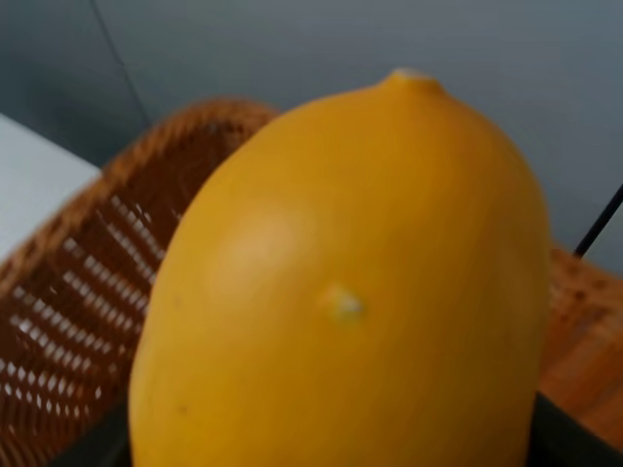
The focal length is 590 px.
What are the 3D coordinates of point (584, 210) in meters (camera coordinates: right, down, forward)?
(0.162, -0.014, 0.358)

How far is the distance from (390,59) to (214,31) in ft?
0.46

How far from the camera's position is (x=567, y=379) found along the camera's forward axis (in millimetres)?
248

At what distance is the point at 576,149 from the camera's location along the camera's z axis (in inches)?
12.93

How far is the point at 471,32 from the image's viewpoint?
0.31m

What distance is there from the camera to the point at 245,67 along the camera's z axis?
1.419 feet

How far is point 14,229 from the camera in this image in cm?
45.4

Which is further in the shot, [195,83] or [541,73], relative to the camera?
[195,83]

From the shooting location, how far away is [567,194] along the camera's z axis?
35.5 cm

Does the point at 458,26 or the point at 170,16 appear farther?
the point at 170,16

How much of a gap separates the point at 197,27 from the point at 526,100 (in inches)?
9.33

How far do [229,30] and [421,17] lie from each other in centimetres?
14.8

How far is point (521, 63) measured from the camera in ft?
1.02

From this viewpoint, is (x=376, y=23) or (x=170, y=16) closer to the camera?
(x=376, y=23)

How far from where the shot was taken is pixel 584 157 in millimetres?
329

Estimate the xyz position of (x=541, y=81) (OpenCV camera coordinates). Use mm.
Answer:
(118, -80, 310)

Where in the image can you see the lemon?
(341, 291)

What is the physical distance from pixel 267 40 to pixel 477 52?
14.7 centimetres
